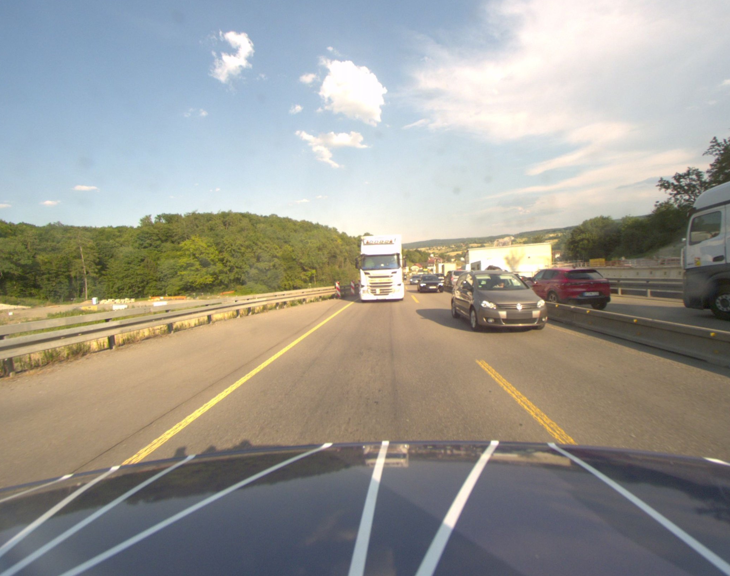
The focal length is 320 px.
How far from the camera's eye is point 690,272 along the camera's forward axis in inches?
355

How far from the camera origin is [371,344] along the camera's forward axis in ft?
25.6

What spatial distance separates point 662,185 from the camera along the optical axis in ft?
245

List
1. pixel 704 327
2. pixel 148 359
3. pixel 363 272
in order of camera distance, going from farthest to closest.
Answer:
pixel 363 272
pixel 704 327
pixel 148 359

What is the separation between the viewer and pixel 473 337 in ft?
26.1

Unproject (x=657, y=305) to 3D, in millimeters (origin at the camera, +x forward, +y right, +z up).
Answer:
(12139, 11681, -710)

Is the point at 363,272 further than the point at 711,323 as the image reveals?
Yes

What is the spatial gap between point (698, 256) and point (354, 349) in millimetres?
10000

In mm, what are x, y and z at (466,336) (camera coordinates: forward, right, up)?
(8156, 2640, -1226)

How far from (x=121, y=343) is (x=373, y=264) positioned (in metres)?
12.6

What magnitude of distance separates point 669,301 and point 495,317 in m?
11.5

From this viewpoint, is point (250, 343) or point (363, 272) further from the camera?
point (363, 272)

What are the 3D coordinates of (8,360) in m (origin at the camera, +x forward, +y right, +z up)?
(5.65, -5.73, -1.16)

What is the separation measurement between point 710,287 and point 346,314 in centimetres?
1175

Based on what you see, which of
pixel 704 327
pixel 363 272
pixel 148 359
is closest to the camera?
pixel 148 359

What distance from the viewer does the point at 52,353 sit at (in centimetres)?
628

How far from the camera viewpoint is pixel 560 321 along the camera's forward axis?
8.91m

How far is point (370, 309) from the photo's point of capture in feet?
50.8

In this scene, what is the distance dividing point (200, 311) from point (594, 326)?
37.0 feet

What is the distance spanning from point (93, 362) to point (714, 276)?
49.8 feet

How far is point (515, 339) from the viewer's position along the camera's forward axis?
7513 mm

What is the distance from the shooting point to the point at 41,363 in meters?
6.80

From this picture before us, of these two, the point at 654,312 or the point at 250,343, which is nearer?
the point at 250,343
